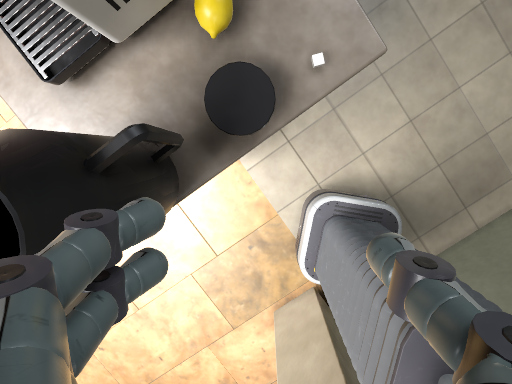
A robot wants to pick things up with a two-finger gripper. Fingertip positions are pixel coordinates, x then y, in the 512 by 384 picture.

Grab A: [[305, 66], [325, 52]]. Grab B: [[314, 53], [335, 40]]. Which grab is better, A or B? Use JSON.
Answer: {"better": "A", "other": "finger_hits_object"}

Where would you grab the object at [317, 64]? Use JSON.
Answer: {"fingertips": [[304, 64], [331, 57]]}

